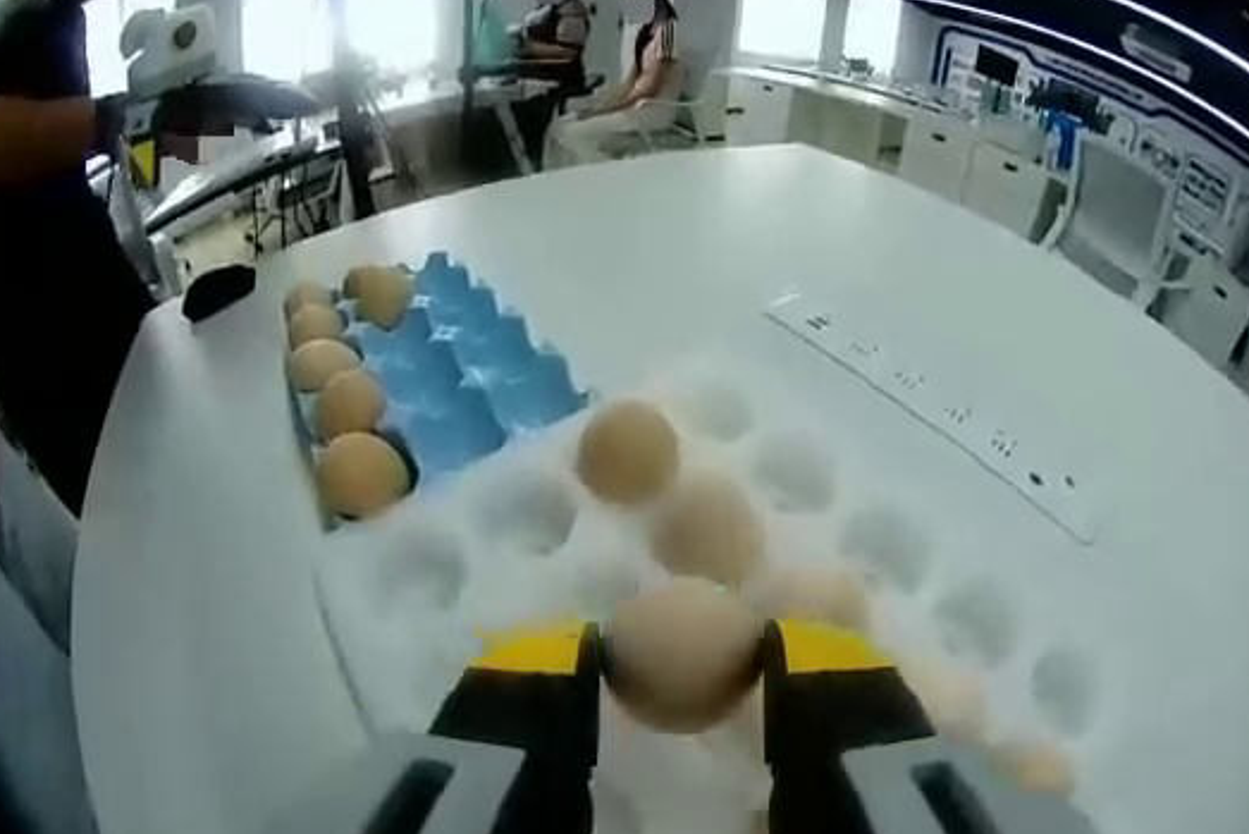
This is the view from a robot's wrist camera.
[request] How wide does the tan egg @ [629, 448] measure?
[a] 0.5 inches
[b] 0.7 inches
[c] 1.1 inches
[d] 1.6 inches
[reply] d
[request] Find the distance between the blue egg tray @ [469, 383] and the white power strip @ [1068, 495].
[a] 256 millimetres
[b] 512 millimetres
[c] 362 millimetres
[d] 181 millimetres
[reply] c
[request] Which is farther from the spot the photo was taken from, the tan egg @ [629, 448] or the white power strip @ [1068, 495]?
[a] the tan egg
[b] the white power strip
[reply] b
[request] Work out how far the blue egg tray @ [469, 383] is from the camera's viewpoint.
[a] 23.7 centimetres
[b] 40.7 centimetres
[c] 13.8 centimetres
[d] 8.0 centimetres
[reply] a
